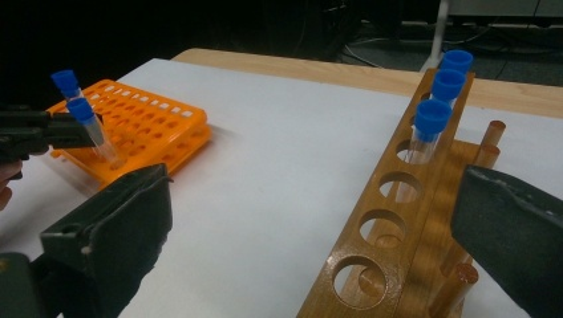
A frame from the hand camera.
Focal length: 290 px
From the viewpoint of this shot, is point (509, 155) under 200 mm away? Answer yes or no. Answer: no
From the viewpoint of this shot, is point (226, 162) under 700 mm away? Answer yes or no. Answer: yes
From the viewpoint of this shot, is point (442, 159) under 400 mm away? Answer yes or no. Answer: yes
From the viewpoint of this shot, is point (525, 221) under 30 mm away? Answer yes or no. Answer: no
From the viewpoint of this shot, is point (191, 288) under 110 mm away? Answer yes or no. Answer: no
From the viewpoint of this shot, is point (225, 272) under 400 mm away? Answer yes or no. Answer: yes
